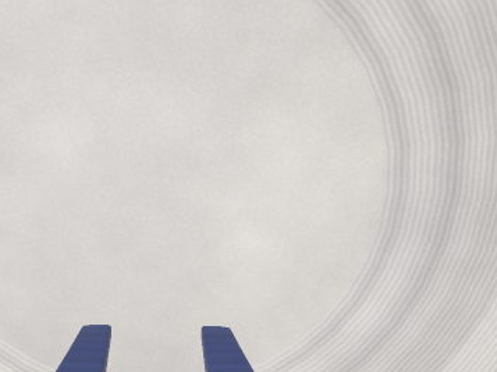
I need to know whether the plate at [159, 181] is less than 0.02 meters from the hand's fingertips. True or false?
false
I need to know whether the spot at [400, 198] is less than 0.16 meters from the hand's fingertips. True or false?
true
